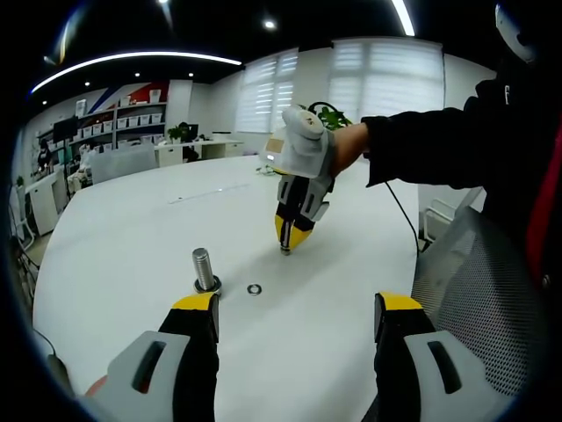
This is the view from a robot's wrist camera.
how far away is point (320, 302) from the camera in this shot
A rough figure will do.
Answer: 0.2 m
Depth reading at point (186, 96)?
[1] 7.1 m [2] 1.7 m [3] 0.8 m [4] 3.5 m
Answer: 4
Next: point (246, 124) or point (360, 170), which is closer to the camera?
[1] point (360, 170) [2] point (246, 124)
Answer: 1
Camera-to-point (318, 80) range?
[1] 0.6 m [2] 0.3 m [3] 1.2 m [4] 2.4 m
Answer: 4
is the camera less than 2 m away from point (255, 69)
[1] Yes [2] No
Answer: 2
